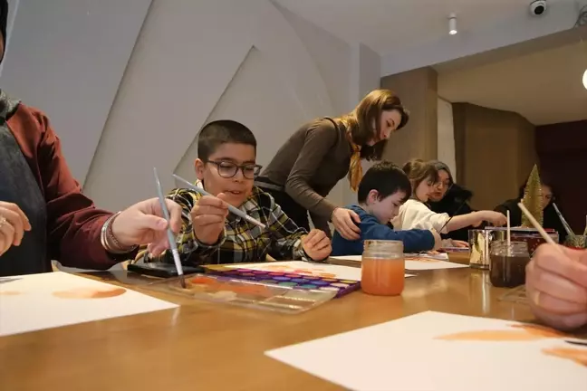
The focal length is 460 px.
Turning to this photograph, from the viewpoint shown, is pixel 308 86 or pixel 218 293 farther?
pixel 308 86

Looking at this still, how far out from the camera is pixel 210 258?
1.17m

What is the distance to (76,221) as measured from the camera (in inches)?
35.7

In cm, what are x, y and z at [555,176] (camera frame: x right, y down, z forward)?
(355, -25, 620)

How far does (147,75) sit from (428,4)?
179cm

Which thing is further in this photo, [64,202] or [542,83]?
[542,83]

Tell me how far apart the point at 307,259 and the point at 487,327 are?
0.69m

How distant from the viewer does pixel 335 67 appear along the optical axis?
10.8ft

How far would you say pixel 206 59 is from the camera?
2346mm

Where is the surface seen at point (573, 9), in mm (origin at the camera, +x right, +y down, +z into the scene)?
(1716, -1140, 2805)

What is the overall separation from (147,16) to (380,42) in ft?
6.25

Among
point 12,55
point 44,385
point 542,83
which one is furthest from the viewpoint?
point 542,83

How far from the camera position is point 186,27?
226 centimetres

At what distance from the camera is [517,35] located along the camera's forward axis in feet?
9.86

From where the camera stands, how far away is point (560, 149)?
5.87 metres

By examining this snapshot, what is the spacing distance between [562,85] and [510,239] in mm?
4017

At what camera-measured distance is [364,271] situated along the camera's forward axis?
70cm

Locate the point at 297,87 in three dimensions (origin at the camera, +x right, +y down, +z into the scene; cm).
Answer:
(3, -69, 292)

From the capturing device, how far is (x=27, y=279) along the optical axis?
0.74 meters

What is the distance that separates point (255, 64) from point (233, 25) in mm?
249

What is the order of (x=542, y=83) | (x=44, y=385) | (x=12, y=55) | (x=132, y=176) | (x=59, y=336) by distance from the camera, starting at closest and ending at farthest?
(x=44, y=385), (x=59, y=336), (x=12, y=55), (x=132, y=176), (x=542, y=83)

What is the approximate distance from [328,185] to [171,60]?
989 millimetres

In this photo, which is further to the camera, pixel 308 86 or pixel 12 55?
pixel 308 86
